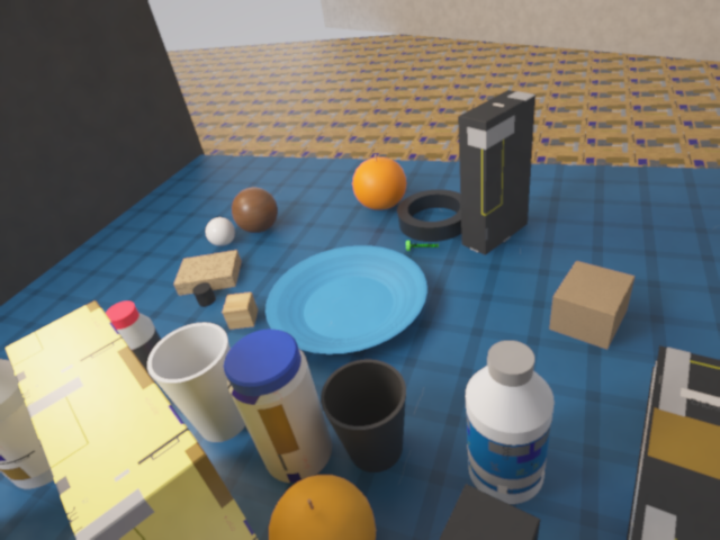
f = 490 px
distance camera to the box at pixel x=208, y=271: 67.8 cm
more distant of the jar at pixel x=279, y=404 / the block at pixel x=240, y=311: The block
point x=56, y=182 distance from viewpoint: 78.5 cm
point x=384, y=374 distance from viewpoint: 42.7 cm
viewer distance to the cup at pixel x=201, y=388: 42.2 cm
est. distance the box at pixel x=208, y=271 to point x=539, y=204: 48.4 cm
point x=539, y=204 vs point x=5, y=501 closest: Point x=5, y=501
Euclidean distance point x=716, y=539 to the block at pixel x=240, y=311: 47.8 cm
